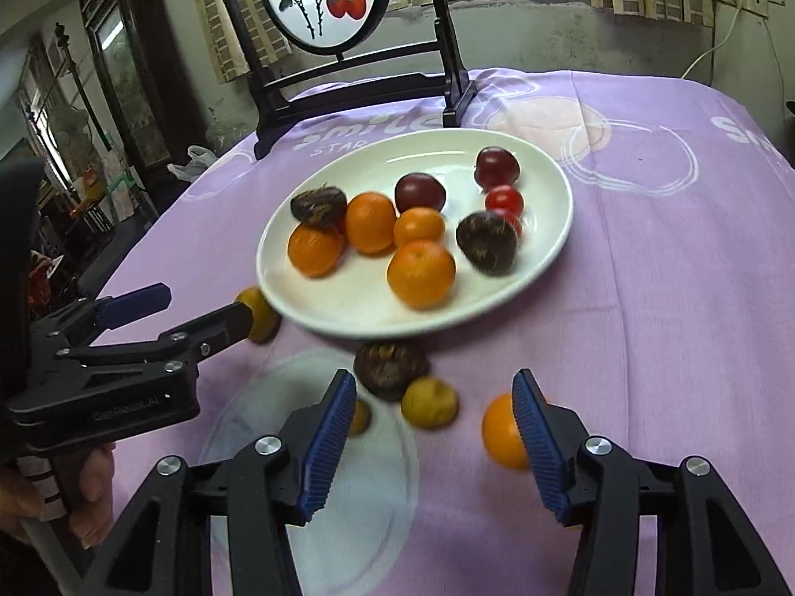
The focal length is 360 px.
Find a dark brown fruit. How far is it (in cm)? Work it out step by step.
Position in the image: (387, 368)
Edge pixels: (365, 388), (413, 343)
Size in pixels = sqrt((413 - 365)^2 + (388 - 343)^2) = 66 px
Physical size: about 3.7 cm
Distance from the camera = focal length * physical size / size in pixels = 360 * 3.7 / 66 = 20.2 cm
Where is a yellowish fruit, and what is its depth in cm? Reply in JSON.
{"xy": [430, 401], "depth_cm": 17.0}
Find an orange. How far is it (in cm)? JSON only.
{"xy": [504, 439], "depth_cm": 14.6}
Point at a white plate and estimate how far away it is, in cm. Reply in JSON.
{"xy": [340, 310], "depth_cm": 24.4}
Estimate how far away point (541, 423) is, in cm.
8.9
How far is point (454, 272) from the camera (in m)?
0.22
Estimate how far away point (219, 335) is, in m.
0.13
